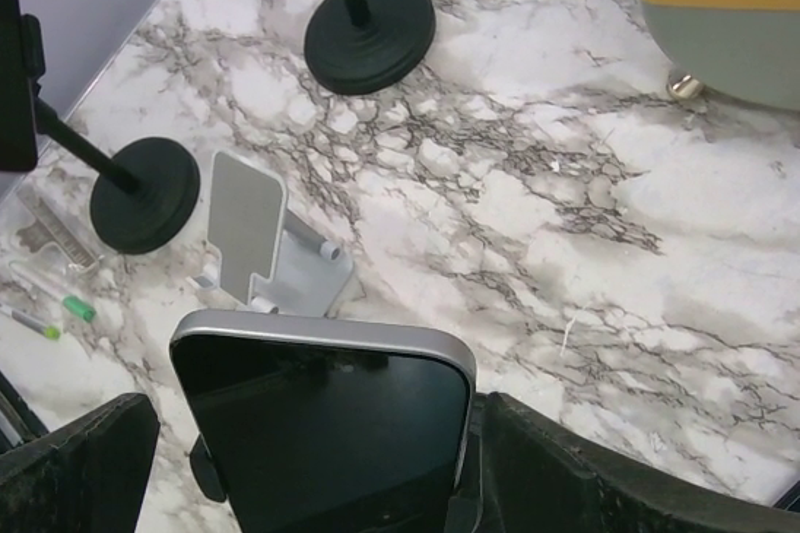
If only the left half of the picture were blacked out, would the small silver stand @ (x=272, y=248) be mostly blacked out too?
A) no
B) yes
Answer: B
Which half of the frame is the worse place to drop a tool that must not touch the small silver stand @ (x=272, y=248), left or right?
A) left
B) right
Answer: A
